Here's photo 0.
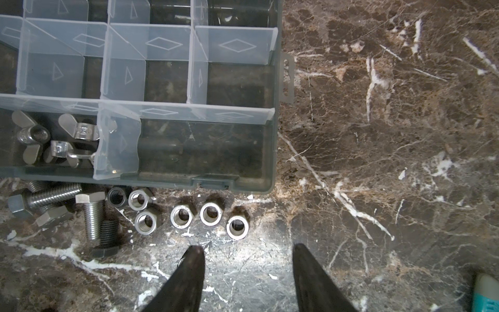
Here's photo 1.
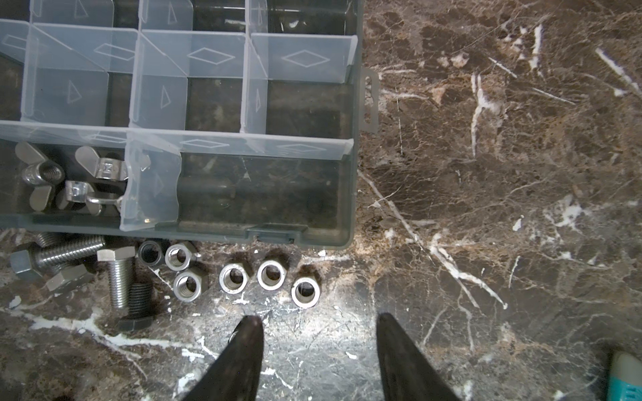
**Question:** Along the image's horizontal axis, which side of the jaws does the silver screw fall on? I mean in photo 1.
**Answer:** Left.

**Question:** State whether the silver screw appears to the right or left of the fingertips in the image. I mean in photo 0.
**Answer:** Left.

